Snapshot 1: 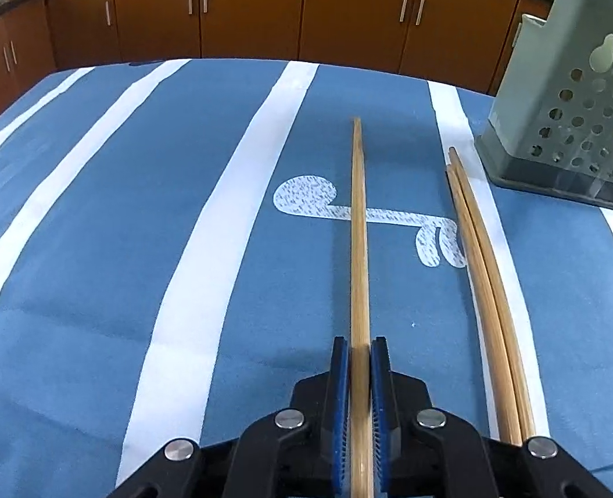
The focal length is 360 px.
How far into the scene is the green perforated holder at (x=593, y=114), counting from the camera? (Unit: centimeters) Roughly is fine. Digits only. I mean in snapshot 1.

15

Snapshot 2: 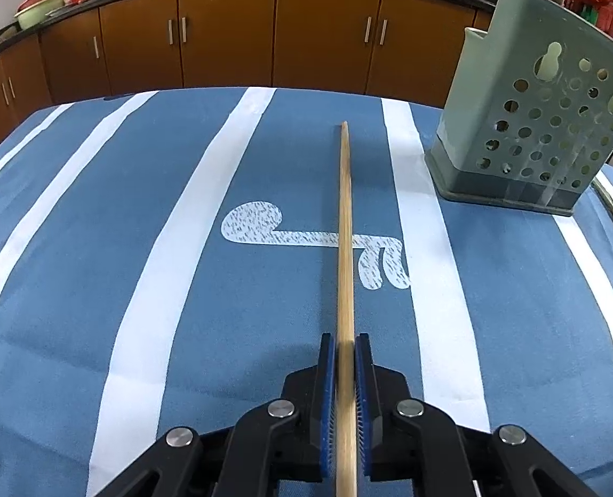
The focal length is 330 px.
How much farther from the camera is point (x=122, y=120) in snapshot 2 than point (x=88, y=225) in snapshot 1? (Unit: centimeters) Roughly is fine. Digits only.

9

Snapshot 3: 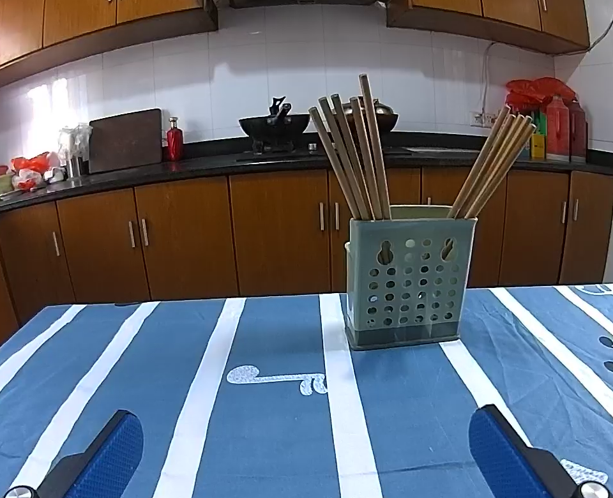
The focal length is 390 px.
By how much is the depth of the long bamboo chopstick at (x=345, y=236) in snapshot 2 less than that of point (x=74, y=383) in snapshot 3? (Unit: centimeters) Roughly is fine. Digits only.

19

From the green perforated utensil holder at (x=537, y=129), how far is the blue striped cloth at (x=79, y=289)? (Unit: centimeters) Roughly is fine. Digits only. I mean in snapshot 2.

28

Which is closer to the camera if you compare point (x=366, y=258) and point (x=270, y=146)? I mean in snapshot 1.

point (x=366, y=258)

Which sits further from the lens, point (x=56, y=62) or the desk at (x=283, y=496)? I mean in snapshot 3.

point (x=56, y=62)

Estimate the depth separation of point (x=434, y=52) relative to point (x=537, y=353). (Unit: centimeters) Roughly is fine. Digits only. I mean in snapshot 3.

156

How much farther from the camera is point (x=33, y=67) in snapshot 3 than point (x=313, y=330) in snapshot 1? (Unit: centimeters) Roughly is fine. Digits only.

148

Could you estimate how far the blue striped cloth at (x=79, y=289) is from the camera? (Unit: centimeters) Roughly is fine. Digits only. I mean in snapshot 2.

14

